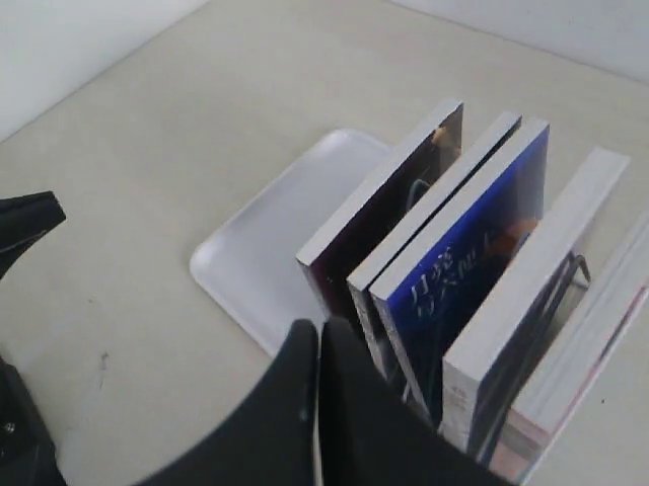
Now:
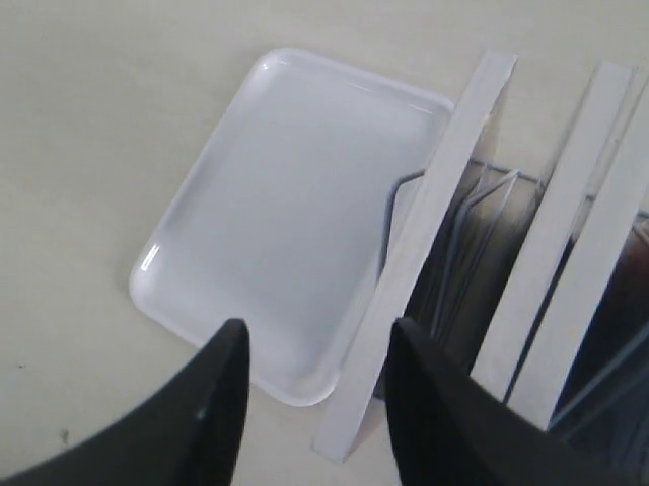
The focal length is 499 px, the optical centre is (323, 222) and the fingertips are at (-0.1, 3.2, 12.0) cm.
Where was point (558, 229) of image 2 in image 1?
[456, 177]
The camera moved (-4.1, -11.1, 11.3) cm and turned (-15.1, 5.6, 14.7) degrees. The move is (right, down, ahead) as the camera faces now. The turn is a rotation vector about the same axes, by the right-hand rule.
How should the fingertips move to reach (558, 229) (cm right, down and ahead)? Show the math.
In image 1: (456, 177)
Lens distortion: small
Without the rotation = (456, 177) rotated by (15.1, -5.6, -14.7) degrees = (379, 13)
Parallax in y = 13 - 229 = -216 px
Pixels from centre = 13 - 222 = -209 px
Depth = (focal length · move down - pixels from centre · move ahead) / parallax = (499 · (-11.1) - (-209) · 11.3) / (-216) = (-5538.9 - (-2361.7)) / (-216) = -3177.2 / (-216) = 14.7 cm
Right of the camera = (x - centre x) · depth / focal length = (558 - 323) · 14.7 / 499 = 6.9 cm
Down from the camera = (y - centre y) · depth / focal length = (229 - 222) · 14.7 / 499 = 0.2 cm
From the fingertips = (right, down, depth) - fingertips = (6.9, 0.2, 14.7) - (-0.1, 3.2, 12.0) = (7.0, -3.0, 2.7) cm
Is that point where the fingertips would close? no
